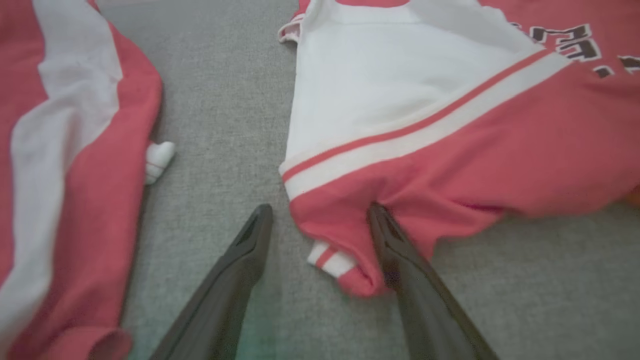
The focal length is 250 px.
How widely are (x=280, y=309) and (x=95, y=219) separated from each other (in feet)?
0.26

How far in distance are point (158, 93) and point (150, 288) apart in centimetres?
10.1

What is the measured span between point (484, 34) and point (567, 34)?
8.8 centimetres

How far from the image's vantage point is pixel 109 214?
0.09 meters

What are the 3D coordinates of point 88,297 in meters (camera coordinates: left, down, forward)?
(0.077, 0.036, 0.078)

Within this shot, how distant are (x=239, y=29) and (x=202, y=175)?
5.02 inches

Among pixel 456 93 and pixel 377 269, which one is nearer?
pixel 377 269

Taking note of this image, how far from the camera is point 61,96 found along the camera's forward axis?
4.44 inches

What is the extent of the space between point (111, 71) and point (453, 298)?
0.19 m

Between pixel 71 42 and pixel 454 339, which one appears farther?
pixel 71 42

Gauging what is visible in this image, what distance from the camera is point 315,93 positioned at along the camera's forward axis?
0.12 metres

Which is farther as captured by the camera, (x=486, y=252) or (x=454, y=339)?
(x=486, y=252)

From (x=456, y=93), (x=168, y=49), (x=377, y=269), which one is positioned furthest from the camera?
(x=168, y=49)

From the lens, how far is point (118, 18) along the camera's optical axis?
0.652ft

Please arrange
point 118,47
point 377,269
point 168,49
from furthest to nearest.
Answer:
point 168,49 > point 118,47 > point 377,269

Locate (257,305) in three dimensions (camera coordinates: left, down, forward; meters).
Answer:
(0.022, 0.040, 0.086)

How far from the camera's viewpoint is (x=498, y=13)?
0.13 m

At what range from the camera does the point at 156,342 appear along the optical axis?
0.08 meters

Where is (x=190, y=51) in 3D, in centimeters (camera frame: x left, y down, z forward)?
(8.7, -9.4, 16.0)

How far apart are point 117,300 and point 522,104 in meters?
0.18

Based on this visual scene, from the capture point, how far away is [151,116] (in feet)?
0.39

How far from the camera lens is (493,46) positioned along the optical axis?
4.95 inches

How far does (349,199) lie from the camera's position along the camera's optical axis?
9.4 cm
